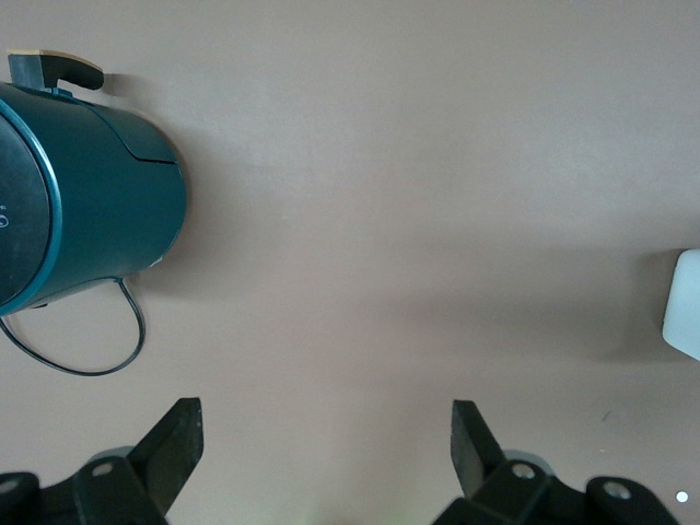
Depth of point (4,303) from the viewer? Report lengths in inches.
14.3
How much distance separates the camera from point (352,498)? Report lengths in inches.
26.7
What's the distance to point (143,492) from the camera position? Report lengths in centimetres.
9.1
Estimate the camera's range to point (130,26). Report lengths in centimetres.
56.0
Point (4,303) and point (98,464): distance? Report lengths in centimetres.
35.1
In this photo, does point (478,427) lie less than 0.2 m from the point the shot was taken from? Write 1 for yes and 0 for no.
1
